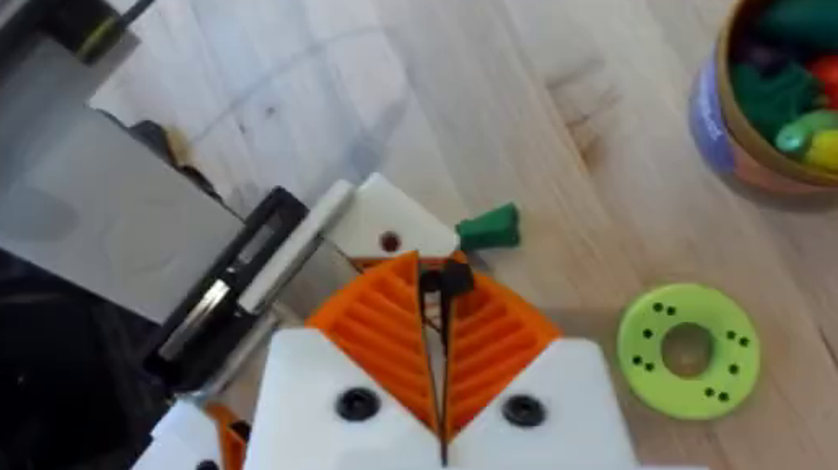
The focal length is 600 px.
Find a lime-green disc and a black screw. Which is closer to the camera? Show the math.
Lime-green disc: at (705, 396), depth ~ 38.6 cm
Black screw: at (524, 410), depth ~ 14.0 cm
Comparison: 14.0 < 38.6
Answer: black screw
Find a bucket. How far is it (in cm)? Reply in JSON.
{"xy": [741, 156], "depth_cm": 35.4}
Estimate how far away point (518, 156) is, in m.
0.437
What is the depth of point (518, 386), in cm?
14.7
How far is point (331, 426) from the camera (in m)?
0.135
